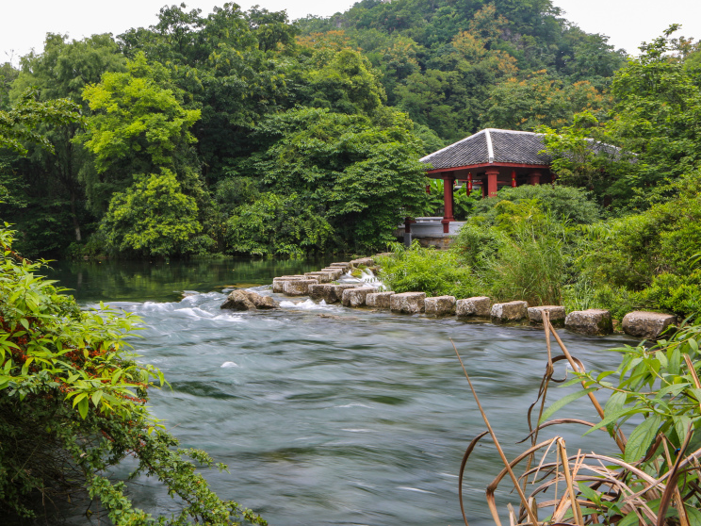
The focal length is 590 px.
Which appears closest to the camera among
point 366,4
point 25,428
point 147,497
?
point 25,428

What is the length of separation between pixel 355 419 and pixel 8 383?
3135 millimetres

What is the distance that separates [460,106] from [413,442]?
38160 millimetres

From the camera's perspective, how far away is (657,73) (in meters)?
18.0

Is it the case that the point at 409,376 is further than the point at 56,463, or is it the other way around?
the point at 409,376

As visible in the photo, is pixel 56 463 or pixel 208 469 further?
pixel 208 469

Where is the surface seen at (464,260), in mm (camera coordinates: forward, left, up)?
(11416, -2141, 50)

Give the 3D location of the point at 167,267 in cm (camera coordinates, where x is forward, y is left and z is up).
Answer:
(2130, 673, -16)

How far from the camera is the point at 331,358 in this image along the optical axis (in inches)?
265

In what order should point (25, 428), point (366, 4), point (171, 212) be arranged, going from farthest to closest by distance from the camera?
point (366, 4) → point (171, 212) → point (25, 428)

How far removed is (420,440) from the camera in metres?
4.28

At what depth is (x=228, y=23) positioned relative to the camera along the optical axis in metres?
29.5

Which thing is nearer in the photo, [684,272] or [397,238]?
[684,272]

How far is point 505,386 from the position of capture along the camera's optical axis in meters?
5.74

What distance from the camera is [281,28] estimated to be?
31604 millimetres

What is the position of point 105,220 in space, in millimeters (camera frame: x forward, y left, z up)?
(24567, 10461, 1833)

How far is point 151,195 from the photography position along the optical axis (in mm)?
23245

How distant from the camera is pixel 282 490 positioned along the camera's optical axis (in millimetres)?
3375

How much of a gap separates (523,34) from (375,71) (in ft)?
85.2

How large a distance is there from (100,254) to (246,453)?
2478 cm

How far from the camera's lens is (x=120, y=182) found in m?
25.3

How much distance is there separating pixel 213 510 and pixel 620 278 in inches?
281

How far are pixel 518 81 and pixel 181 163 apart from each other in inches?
937
